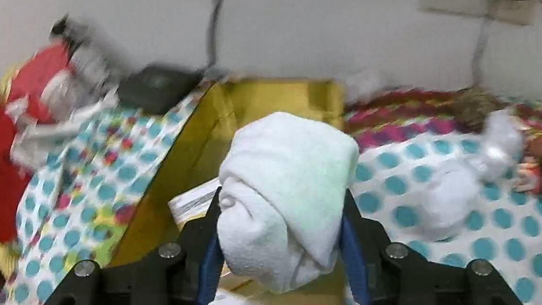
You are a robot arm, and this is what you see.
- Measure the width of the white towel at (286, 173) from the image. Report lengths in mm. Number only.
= 42
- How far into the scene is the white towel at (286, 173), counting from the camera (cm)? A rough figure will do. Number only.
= 10
